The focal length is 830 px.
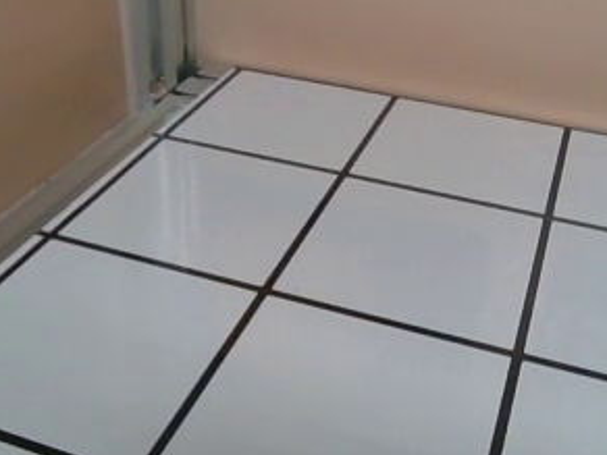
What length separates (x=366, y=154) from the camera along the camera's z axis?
42.1cm

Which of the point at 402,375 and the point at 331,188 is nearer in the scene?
the point at 402,375

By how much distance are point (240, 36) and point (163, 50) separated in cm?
5.1

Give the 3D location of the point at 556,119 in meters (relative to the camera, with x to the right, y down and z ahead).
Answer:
(0.153, -0.066, 0.494)

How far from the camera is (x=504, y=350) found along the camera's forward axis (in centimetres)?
30.0

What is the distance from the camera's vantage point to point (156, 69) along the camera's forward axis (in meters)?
0.542

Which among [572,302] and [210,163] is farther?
[210,163]

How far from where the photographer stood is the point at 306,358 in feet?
0.965

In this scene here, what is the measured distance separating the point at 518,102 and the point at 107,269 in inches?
11.01

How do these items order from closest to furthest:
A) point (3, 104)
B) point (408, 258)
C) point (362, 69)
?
point (408, 258) → point (3, 104) → point (362, 69)

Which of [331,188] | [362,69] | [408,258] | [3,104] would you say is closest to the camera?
[408,258]

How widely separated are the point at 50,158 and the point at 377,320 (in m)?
0.251

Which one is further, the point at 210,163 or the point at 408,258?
the point at 210,163

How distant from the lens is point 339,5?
0.507m

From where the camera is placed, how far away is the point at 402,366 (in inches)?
11.46

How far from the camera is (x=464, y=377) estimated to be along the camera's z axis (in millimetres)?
288

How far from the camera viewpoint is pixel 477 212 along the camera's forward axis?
37.8 cm

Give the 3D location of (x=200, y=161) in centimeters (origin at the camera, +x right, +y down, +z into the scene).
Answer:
(-5.1, -3.3, 41.2)

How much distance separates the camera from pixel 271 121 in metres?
0.450

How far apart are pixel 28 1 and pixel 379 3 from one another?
0.203 meters

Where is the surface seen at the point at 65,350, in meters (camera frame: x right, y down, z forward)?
(-0.084, 0.043, 0.294)

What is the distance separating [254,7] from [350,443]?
0.342m

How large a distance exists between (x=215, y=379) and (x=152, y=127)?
0.200 metres
